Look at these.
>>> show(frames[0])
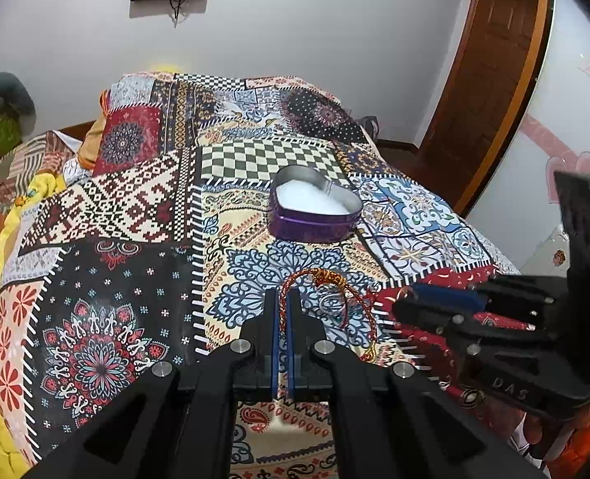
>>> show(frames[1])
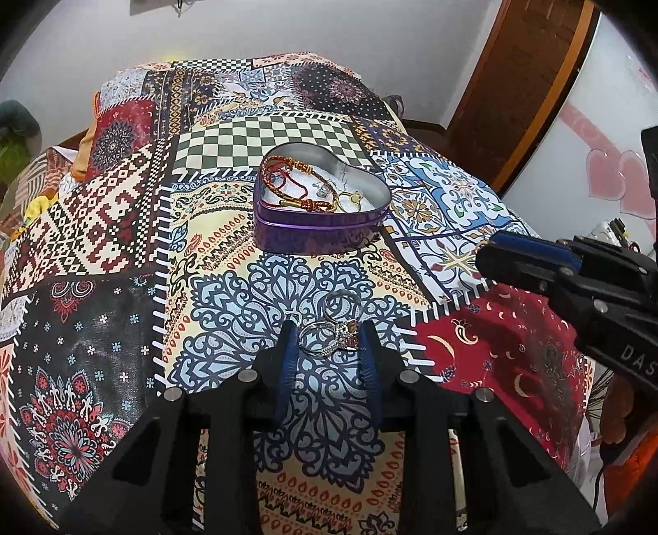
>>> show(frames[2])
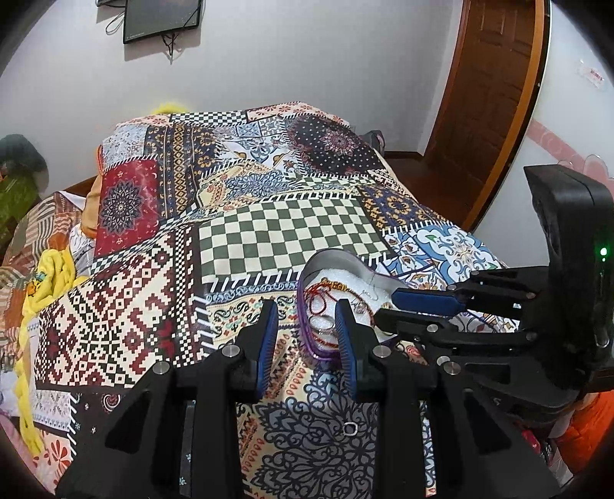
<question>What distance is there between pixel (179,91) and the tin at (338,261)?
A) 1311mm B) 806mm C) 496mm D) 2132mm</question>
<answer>A</answer>
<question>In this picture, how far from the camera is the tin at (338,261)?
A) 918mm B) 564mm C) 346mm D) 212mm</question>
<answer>D</answer>
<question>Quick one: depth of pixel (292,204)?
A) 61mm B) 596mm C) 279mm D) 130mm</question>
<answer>C</answer>
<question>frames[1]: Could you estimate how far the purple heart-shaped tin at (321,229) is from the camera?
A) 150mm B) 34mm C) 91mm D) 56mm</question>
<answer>A</answer>
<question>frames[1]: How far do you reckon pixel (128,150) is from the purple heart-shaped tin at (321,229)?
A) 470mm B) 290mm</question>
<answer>A</answer>
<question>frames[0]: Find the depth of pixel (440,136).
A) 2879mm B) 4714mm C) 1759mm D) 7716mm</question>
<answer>C</answer>
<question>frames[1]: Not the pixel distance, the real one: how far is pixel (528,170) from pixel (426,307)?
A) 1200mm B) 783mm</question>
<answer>A</answer>
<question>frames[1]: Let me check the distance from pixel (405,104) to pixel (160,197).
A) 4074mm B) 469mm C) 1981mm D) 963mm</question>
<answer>C</answer>
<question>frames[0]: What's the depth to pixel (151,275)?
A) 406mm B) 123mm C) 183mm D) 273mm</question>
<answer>C</answer>
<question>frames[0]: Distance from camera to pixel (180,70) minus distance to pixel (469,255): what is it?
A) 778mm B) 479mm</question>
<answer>A</answer>
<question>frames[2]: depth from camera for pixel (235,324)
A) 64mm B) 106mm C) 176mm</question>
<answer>C</answer>
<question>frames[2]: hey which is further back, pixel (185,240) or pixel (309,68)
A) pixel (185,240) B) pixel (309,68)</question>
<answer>B</answer>
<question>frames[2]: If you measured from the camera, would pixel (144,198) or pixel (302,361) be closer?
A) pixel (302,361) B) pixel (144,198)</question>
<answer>A</answer>
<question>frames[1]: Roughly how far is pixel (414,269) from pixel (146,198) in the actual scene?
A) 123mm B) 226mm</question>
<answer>B</answer>
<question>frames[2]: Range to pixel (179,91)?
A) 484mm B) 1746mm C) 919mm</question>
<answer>C</answer>
